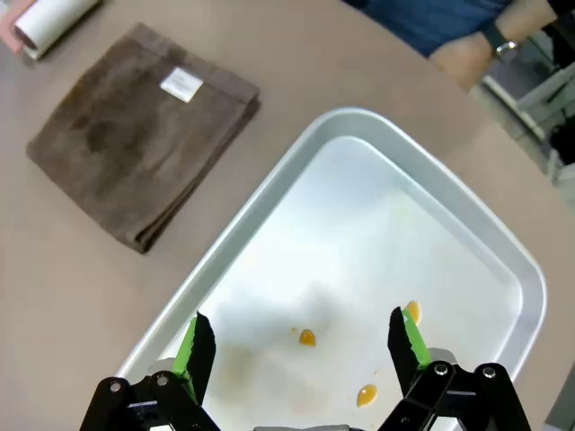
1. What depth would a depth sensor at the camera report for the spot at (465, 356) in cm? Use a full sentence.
The spot at (465, 356) is at a depth of 26cm.
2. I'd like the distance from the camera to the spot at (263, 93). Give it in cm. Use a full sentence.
The spot at (263, 93) is at a depth of 28cm.
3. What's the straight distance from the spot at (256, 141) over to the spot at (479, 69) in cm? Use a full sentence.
The Euclidean distance from the spot at (256, 141) to the spot at (479, 69) measures 32cm.
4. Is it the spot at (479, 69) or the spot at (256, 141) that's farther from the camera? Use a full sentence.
As for the spot at (479, 69) and the spot at (256, 141), the farther away is the spot at (479, 69).
